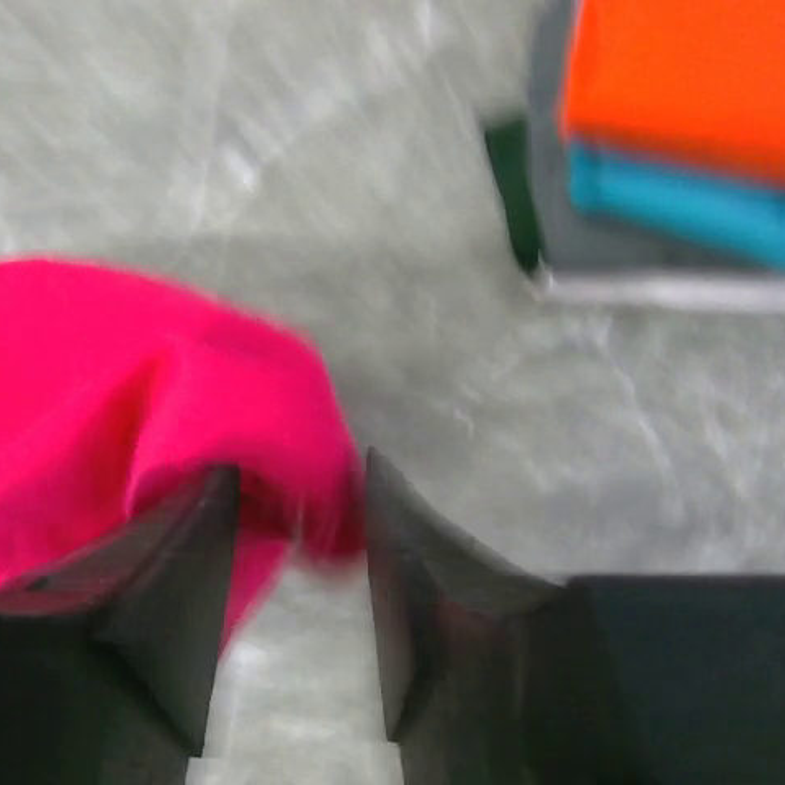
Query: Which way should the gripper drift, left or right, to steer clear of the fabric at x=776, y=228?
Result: left
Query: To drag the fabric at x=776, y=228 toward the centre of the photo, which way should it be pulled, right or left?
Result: left
